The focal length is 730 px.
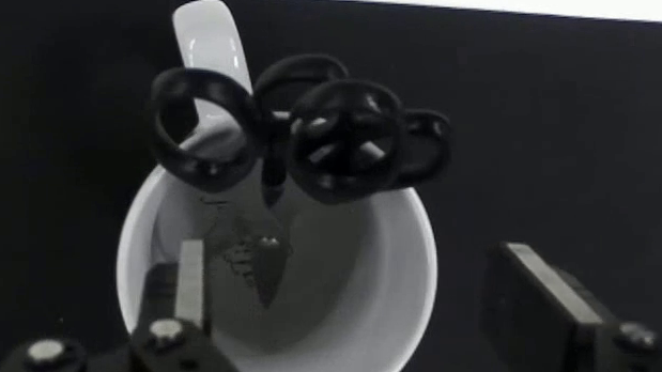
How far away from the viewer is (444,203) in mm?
313

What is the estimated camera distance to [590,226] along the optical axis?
32.5 centimetres

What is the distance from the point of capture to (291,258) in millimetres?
295

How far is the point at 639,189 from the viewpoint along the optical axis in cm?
32.7

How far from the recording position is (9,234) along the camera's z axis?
28.0 centimetres

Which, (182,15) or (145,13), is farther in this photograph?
(145,13)

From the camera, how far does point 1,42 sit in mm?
272

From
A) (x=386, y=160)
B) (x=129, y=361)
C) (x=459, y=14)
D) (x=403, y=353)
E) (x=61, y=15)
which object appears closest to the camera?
(x=129, y=361)

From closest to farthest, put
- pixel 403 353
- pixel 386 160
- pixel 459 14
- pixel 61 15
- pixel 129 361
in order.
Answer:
pixel 129 361 → pixel 386 160 → pixel 403 353 → pixel 61 15 → pixel 459 14

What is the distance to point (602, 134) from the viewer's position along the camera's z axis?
0.321 m

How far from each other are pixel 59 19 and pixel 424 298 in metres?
0.176

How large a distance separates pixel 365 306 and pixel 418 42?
0.376ft

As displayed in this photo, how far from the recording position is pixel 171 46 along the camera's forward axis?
0.285 meters

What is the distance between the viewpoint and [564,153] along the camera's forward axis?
1.048 feet

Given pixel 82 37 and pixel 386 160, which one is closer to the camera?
pixel 386 160

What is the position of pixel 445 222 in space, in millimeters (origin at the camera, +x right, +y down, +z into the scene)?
(46, 15, 314)

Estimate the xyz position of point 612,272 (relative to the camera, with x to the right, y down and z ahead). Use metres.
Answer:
(0.115, 0.036, 0.329)

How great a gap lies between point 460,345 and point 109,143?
6.66 inches

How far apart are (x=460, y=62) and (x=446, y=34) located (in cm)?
1.3

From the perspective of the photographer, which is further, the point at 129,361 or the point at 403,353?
the point at 403,353

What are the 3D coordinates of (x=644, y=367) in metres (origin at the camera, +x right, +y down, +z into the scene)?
(0.046, 0.027, 0.119)

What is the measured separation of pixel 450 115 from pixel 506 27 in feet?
0.134

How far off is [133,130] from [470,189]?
14.0cm
